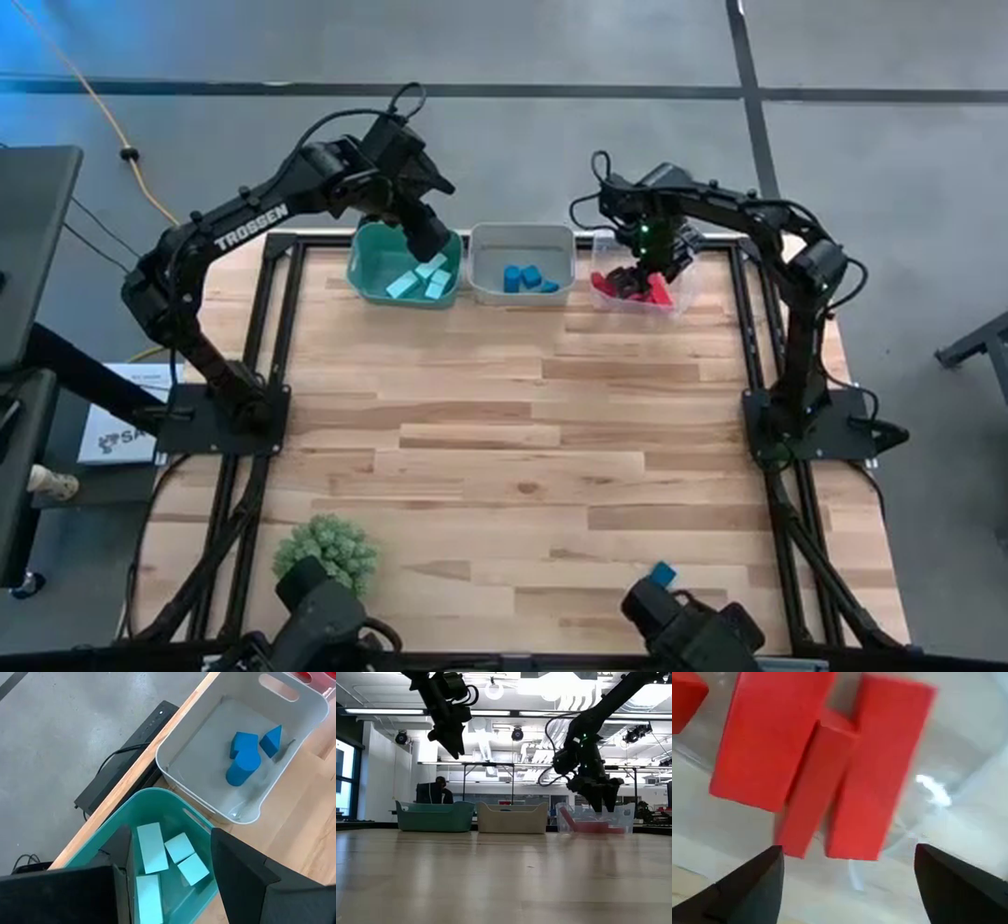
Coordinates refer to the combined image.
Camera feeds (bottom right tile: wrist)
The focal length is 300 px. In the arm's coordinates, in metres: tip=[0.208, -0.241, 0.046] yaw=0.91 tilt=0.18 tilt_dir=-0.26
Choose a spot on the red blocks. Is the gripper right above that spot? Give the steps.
Red blocks: pixel (814, 777)
Going straight down, the gripper lands at: (843, 811)
Error right in the picture ≈ -0.012 m
Error up in the picture ≈ 0.021 m
Picture right, in the arm's axes = (cos(yaw), sin(yaw)) = (cos(0.91), sin(0.91)) = (0.614, 0.790)
Picture up, in the arm's axes = (-sin(yaw), cos(yaw)) = (-0.790, 0.614)
Move = error right × picture right + error up × picture up = -0.012 × (0.614, 0.790) + 0.021 × (-0.790, 0.614) = (-0.024, 0.003) m
Goal = tip + move = (0.208, -0.241) + (-0.024, 0.003) = (0.184, -0.238) m
Length of the move = √((-0.024)² + 0.003²) = 0.024 m
Lined up (within 0.02 m)? 0.024 ≥ 0.02, so no
